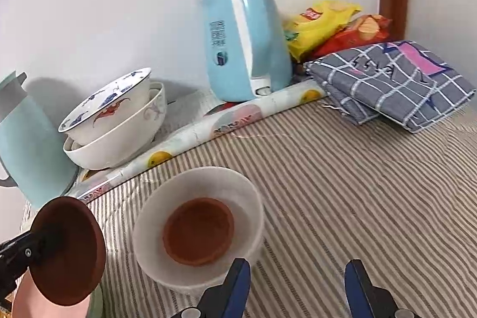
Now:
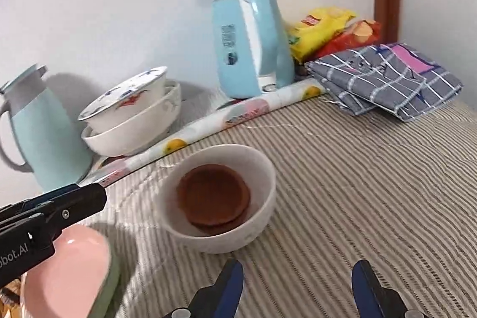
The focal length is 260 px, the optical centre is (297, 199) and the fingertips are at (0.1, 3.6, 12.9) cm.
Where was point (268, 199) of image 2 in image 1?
[258, 228]
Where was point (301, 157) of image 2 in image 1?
[296, 175]
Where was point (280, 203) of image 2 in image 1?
[270, 232]
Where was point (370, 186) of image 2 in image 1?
[373, 213]
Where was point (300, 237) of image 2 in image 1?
[292, 275]
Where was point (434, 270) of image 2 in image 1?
[438, 314]
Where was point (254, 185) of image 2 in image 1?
[245, 210]
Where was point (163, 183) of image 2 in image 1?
[146, 201]
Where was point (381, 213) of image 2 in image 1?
[384, 247]
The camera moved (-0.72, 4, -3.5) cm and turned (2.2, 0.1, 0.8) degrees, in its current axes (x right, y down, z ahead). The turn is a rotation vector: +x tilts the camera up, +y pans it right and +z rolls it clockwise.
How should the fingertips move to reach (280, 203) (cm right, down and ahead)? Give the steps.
In image 1: (270, 232)
Lens distortion: small
Corrected for the turn = (270, 232) rotated by (-2.2, -0.1, -0.8) degrees = (270, 243)
Disparity in y = 243 - 203 = 40 px
Pixels from centre = 243 - 199 = 44 px
Depth = (focal length * move down - pixels from centre * move ahead) / disparity = (260 * 4 - 44 * (-3.5)) / 40 = (1040 - (-154)) / 40 = 1194 / 40 = 29.9 cm
Right of the camera = (x - centre x) * depth / focal length = (280 - 297) * 29.9 / 260 = -2.0 cm
Down from the camera = (y - centre y) * depth / focal length = (203 - 199) * 29.9 / 260 = 0.5 cm
From the fingertips = (right, down, depth) - fingertips = (-2.0, 0.5, 29.9) - (0.1, 3.6, 12.9) = (-2.1, -3.1, 17.0) cm
Between the fingers? no
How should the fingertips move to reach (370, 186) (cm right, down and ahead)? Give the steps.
In image 1: (373, 213)
Lens distortion: small
Corrected for the turn = (373, 213) rotated by (-2.2, -0.1, -0.8) degrees = (373, 222)
Disparity in y = 222 - 186 = 36 px
Pixels from centre = 222 - 199 = 23 px
Depth = (focal length * move down - pixels from centre * move ahead) / disparity = (260 * 4 - 23 * (-3.5)) / 36 = (1040 - (-80.5)) / 36 = 1120.5 / 36 = 31.1 cm
Right of the camera ~ 9.0 cm
Down from the camera ~ -1.6 cm
From the fingertips = (right, down, depth) - fingertips = (9.0, -1.6, 31.1) - (0.1, 3.6, 12.9) = (8.9, -5.2, 18.2) cm
Between the fingers? no
